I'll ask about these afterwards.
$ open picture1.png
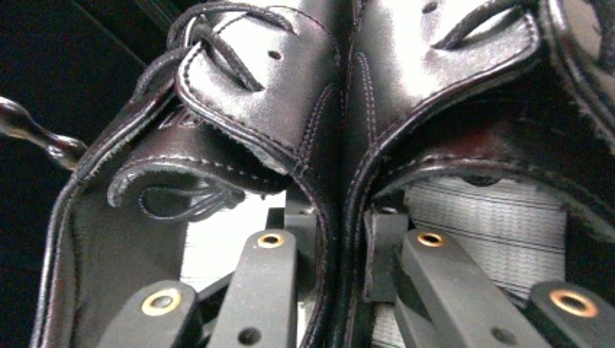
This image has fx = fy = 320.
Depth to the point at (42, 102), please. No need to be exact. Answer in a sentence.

The point at (42, 102) sits 918 millimeters from the camera.

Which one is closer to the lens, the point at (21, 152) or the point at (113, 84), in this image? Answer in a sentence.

In the depth comparison of the point at (21, 152) and the point at (113, 84), the closer one is the point at (21, 152).

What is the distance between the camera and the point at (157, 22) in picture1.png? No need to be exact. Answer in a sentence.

As far as I can tell, the point at (157, 22) in picture1.png is 1175 millimeters from the camera.

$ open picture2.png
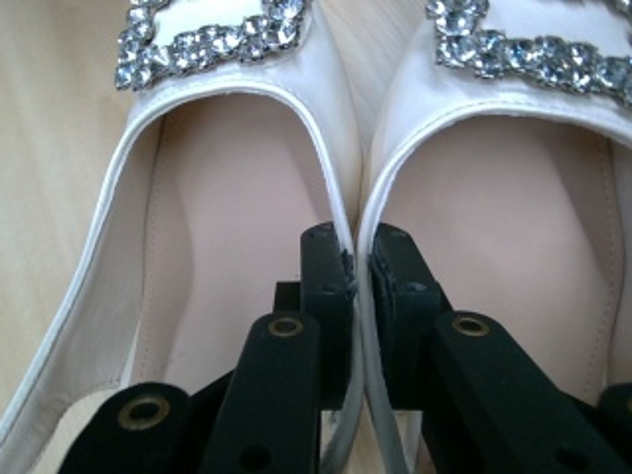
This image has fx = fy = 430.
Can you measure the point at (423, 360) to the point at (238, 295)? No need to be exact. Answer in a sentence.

The distance separating the point at (423, 360) and the point at (238, 295) is roughly 116 millimeters.

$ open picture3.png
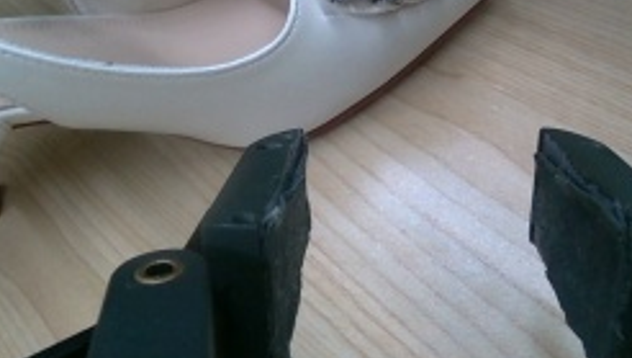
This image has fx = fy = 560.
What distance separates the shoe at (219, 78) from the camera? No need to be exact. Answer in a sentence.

The shoe at (219, 78) has a depth from the camera of 155 millimeters.

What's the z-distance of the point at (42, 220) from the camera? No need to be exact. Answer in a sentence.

The camera sees the point at (42, 220) at a depth of 205 millimeters.

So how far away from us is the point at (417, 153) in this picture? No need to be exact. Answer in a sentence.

The photo places the point at (417, 153) at a depth of 167 millimeters.

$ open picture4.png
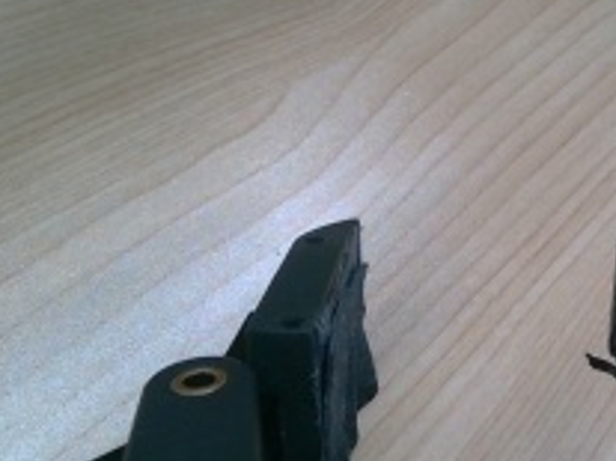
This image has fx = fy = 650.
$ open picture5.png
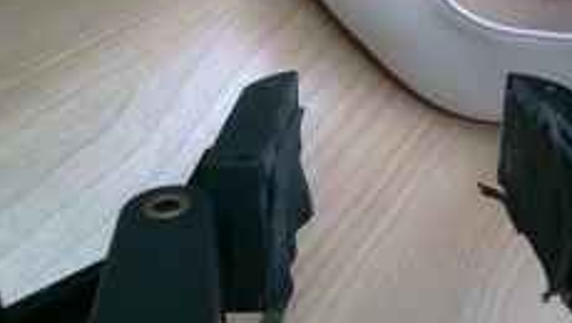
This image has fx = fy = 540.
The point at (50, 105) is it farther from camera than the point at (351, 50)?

no

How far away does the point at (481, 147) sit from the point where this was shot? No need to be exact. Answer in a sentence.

The point at (481, 147) has a depth from the camera of 176 millimeters.

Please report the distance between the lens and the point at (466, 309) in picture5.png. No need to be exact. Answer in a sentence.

The distance between the lens and the point at (466, 309) in picture5.png is 156 millimeters.

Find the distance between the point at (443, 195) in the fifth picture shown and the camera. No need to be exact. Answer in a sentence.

The distance from the camera to the point at (443, 195) in the fifth picture shown is 167 millimeters.

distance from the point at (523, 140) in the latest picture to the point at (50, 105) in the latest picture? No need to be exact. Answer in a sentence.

Measured point to point, the point at (523, 140) in the latest picture and the point at (50, 105) in the latest picture are 120 millimeters apart.

